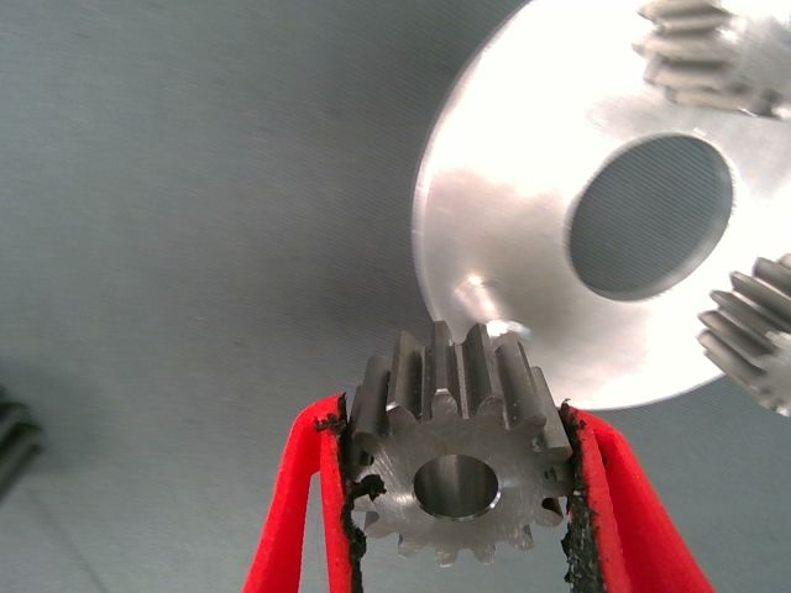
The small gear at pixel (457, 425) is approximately 4 cm in width.
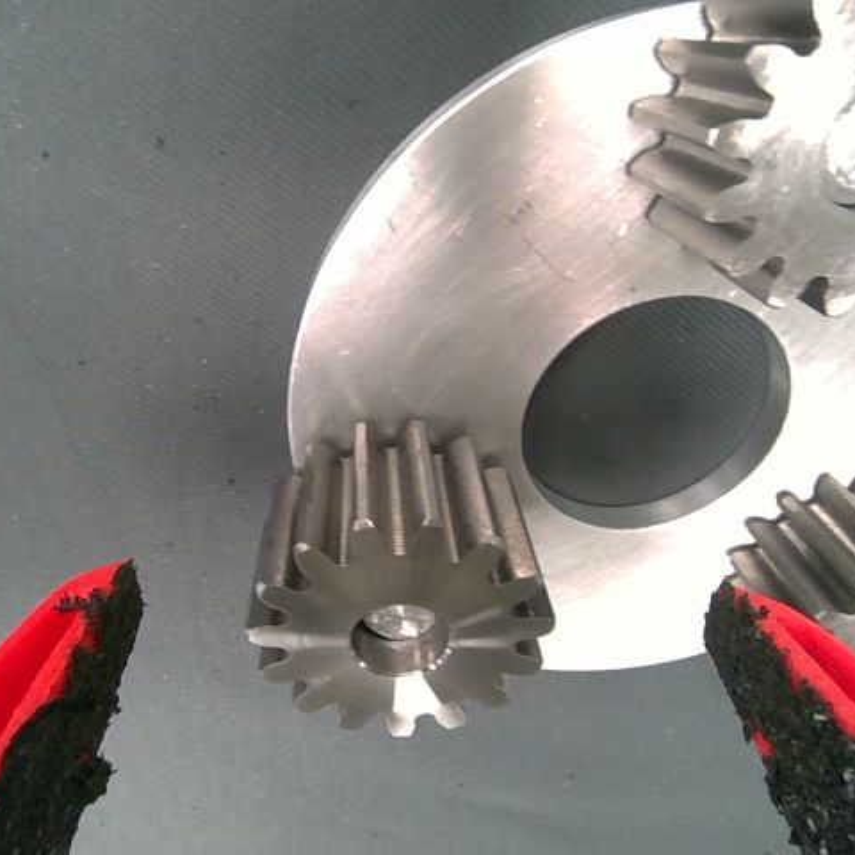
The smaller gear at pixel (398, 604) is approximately 5 cm in width.
